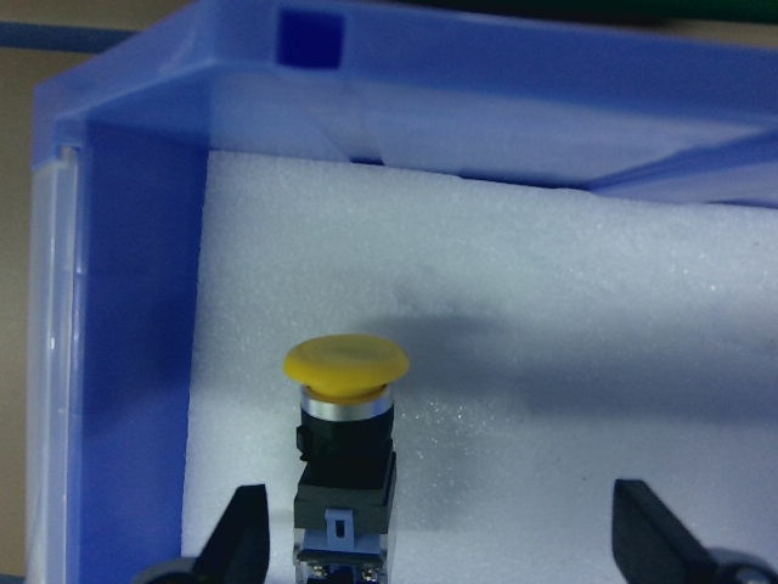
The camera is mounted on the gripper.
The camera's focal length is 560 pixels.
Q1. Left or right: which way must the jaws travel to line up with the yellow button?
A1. left

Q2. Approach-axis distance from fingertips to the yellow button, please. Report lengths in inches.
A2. 0.5 in

